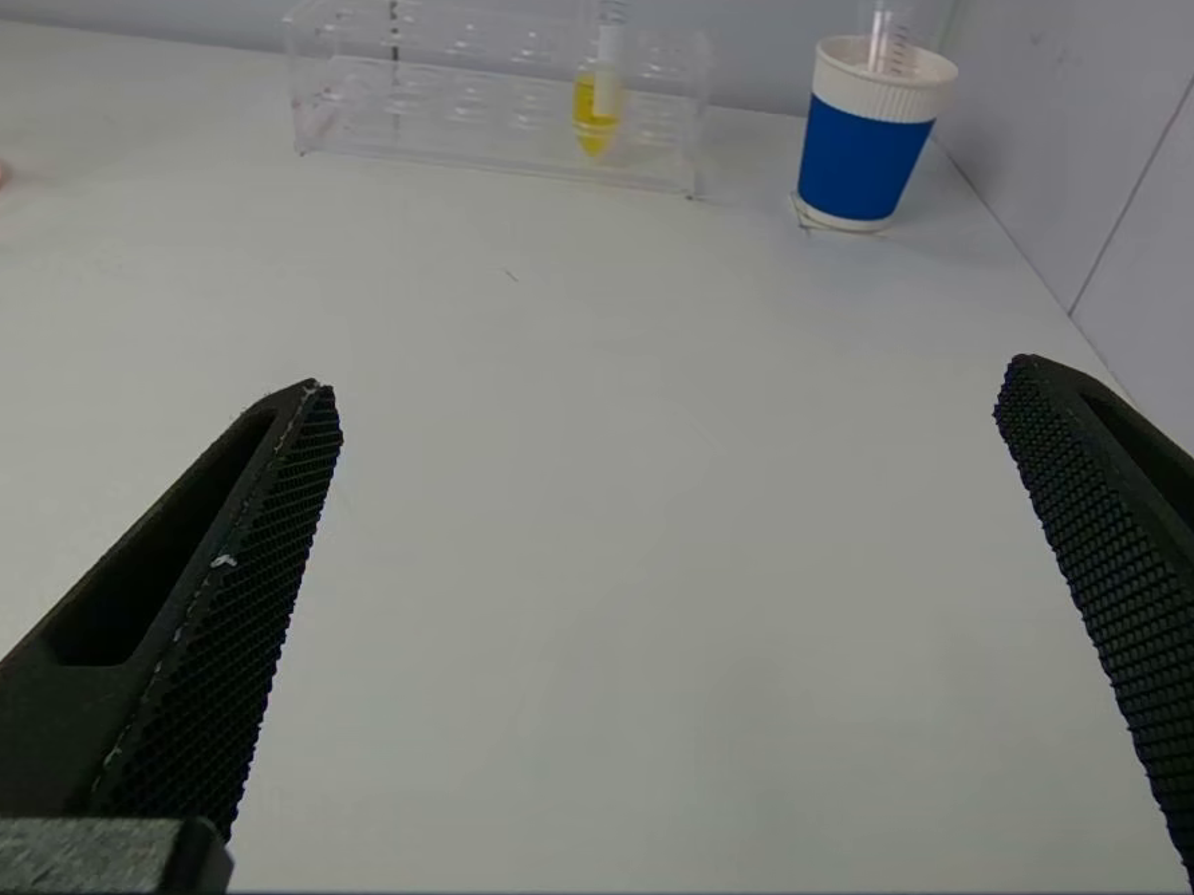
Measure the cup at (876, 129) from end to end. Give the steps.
True span: about 9.1 cm
Edge pixels: (861, 230), (886, 67)
Span in the image = sqrt((886 - 861)^2 + (230 - 67)^2) = 165 px
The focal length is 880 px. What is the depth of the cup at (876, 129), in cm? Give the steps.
Depth = focal length * true span / span in the image = 880 * 9.1 / 165 = 48.5 cm
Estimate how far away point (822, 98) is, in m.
0.47
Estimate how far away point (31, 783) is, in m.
0.07
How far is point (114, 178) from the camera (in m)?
0.46
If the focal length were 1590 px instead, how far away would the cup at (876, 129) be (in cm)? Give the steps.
Depth = focal length * true span / span in the image = 1590 * 9.1 / 165 = 87.7 cm
